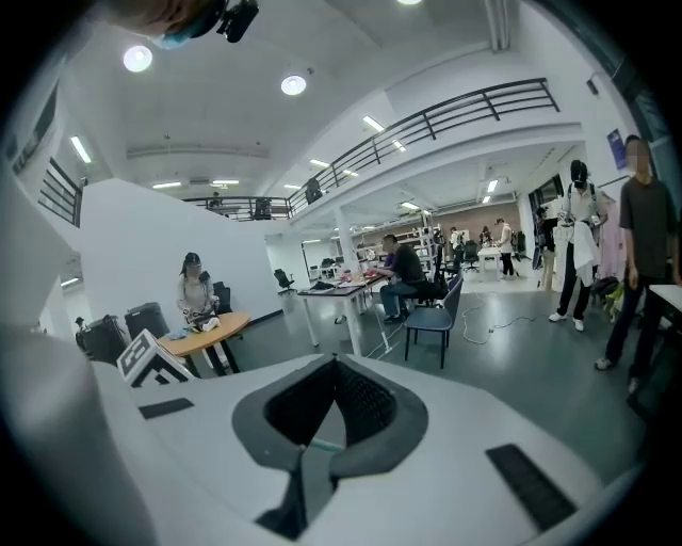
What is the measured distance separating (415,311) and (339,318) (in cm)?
97.7

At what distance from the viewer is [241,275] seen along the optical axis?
286.9 cm

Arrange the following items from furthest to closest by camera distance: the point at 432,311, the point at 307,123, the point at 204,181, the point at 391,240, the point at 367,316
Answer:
the point at 204,181 > the point at 307,123 > the point at 367,316 > the point at 391,240 > the point at 432,311

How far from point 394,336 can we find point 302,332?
4.700 feet

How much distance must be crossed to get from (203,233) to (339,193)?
9.969 ft

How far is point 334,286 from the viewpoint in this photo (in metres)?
1.849

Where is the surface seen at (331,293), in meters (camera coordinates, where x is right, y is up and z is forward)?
(-0.087, -0.214, 1.593)

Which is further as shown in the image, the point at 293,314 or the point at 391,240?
the point at 293,314

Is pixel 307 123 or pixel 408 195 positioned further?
pixel 408 195

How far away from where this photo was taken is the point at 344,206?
13.074 ft

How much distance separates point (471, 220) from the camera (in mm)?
4896

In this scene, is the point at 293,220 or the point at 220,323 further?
the point at 293,220

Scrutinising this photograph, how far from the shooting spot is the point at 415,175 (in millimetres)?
2736

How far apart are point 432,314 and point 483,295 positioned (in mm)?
1911

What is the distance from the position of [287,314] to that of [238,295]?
45.73 inches

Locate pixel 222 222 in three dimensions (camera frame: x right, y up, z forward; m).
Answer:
(-2.254, 0.953, 2.593)

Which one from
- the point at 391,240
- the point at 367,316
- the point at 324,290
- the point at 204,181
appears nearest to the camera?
the point at 324,290

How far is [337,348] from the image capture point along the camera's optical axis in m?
1.838

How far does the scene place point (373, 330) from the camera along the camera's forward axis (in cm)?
212.8

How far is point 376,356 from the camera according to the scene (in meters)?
1.530

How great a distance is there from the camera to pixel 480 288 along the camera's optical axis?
2667 mm

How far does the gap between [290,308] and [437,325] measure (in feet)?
11.227

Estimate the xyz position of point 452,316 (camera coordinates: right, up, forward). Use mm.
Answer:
(819, -322, 1023)
